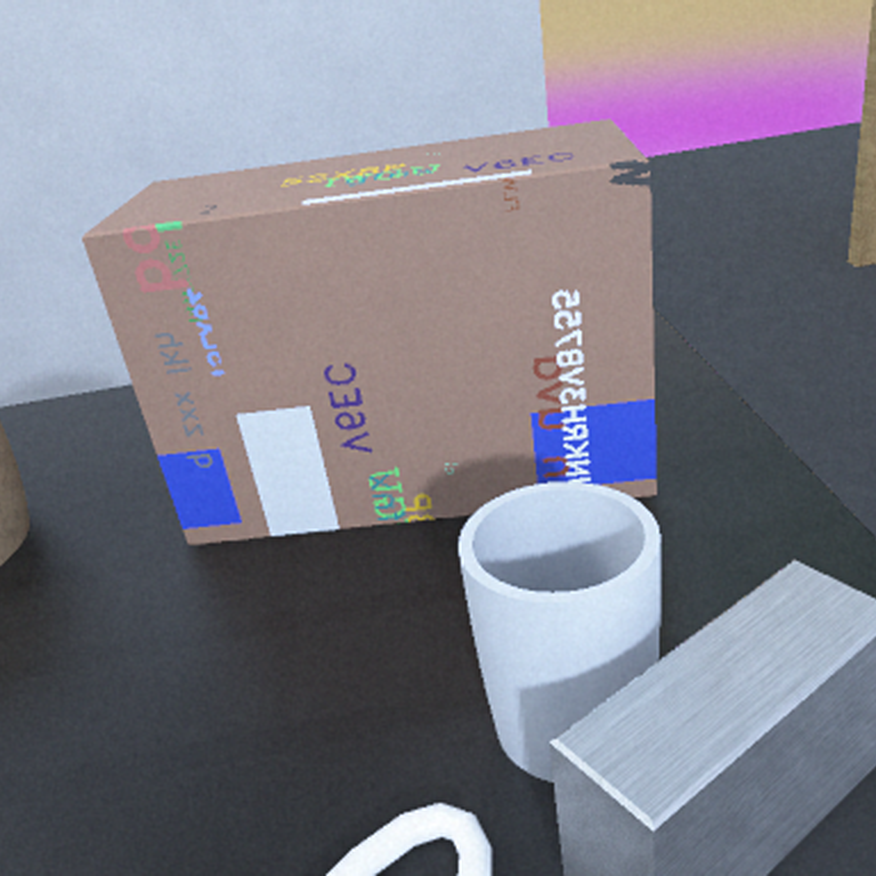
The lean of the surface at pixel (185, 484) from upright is 0 degrees.
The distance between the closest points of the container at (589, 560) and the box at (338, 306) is 0.06 m.
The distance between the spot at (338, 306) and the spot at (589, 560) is 0.09 m.
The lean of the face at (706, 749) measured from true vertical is 90 degrees.
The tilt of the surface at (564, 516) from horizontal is 90 degrees.
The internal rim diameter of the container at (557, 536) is 0.03 m.
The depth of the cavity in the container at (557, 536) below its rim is 0.04 m.
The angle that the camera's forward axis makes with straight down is 61 degrees.
